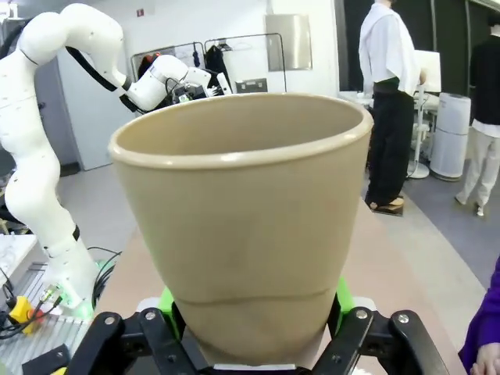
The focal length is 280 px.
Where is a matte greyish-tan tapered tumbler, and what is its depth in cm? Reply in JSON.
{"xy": [246, 219], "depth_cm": 6.2}
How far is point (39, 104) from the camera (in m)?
3.420
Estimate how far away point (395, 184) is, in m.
1.988
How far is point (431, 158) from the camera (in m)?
2.525
